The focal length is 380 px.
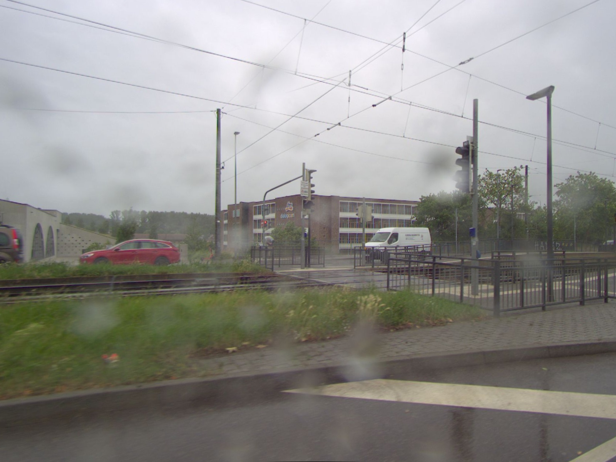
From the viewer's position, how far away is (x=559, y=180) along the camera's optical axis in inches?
2417

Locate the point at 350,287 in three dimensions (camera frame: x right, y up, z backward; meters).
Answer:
(0.92, -1.16, -8.13)

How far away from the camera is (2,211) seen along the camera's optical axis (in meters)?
75.1

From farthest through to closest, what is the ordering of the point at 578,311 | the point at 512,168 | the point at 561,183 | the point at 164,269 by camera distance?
the point at 561,183 > the point at 512,168 > the point at 164,269 > the point at 578,311

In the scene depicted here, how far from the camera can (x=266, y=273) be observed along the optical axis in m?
13.2

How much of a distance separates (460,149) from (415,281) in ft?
11.1

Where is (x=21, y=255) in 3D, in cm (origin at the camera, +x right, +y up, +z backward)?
(-1034, -87, -1396)

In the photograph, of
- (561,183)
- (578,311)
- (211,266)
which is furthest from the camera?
(561,183)

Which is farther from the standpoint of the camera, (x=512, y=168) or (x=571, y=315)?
(x=512, y=168)

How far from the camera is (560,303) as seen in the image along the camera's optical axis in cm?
740

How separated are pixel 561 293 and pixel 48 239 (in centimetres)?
1634

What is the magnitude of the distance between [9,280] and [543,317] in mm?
12913

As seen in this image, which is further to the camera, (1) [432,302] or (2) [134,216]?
(2) [134,216]

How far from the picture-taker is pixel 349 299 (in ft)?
21.9

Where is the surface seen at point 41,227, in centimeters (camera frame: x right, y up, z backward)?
(-992, 12, -1436)

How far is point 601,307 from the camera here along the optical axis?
719 centimetres

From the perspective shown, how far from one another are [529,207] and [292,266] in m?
44.3

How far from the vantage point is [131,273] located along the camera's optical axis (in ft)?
39.8

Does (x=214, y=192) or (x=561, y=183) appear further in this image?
(x=561, y=183)

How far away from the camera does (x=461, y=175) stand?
9.03 metres

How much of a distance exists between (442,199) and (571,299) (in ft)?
129

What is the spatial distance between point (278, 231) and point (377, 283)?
3479 cm

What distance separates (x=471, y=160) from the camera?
8945 millimetres
